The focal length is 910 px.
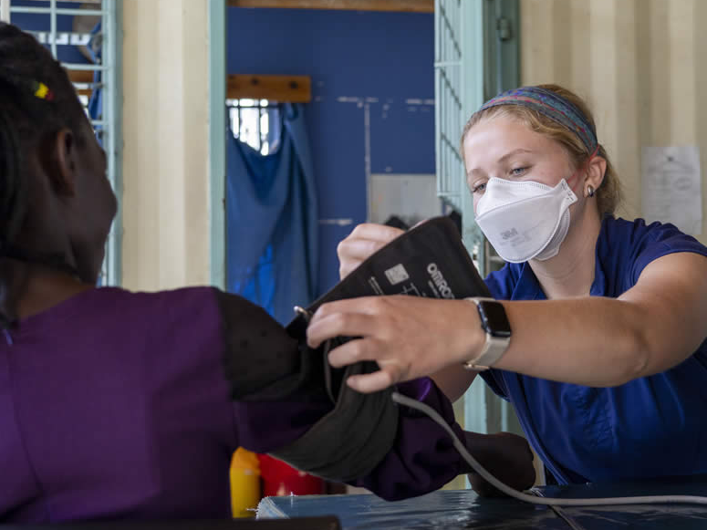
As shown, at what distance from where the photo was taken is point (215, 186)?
3.17 m

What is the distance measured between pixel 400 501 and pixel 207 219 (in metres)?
2.02

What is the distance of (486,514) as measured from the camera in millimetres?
1228

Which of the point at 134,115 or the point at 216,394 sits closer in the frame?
the point at 216,394

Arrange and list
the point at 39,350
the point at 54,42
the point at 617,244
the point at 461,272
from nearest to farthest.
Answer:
the point at 39,350, the point at 461,272, the point at 617,244, the point at 54,42

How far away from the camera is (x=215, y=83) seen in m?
3.17

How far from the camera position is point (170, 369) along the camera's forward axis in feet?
2.66

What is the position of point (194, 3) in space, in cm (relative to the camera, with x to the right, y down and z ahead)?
(-56, -92, 318)

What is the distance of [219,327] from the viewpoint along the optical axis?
0.84m

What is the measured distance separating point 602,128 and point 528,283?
5.89ft

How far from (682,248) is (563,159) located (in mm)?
348

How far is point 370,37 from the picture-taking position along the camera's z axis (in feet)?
16.2

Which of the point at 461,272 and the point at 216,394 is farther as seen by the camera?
the point at 461,272

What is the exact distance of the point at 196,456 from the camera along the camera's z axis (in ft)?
2.72

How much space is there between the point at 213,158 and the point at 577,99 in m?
1.68

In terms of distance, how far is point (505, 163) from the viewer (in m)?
1.68

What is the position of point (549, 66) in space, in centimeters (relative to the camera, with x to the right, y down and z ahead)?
(73, -74, 337)

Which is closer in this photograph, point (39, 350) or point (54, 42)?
point (39, 350)

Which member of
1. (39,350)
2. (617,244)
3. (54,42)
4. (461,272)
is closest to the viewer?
(39,350)

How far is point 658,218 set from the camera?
11.2ft

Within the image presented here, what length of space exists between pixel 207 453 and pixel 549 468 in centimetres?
109

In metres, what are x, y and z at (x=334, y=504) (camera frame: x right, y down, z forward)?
(-0.03, 0.36, 1.35)

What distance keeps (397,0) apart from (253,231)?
1662 mm
